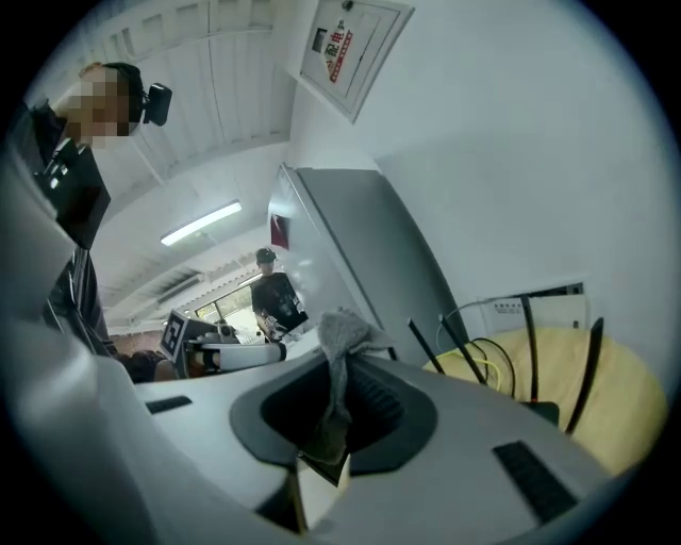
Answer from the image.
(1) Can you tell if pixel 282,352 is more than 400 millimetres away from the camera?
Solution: no
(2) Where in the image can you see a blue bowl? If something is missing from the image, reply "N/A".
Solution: N/A
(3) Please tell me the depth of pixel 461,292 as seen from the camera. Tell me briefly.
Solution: Roughly 479 millimetres.
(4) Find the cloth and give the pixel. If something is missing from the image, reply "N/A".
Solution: 342,344
